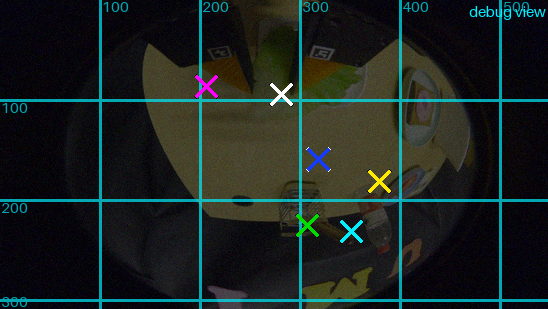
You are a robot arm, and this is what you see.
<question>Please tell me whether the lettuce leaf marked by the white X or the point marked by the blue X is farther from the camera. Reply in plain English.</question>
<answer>Probably the point marked by the blue X.</answer>
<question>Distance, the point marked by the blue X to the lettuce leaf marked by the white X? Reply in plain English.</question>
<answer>Estimated: 153 millimetres.</answer>
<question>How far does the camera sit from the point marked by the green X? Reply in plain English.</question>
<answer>512 millimetres from the camera.</answer>
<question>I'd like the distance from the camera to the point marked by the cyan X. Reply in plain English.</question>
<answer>Maybe 443 millimetres.</answer>
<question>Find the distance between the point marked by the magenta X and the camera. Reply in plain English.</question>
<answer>Close to 155 millimetres.</answer>
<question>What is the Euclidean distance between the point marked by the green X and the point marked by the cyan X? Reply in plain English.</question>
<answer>My estimate is 230 millimetres.</answer>
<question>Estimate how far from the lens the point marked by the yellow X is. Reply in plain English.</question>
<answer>299 millimetres.</answer>
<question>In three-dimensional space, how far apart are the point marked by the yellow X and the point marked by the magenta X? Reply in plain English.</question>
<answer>roughly 485 millimetres</answer>
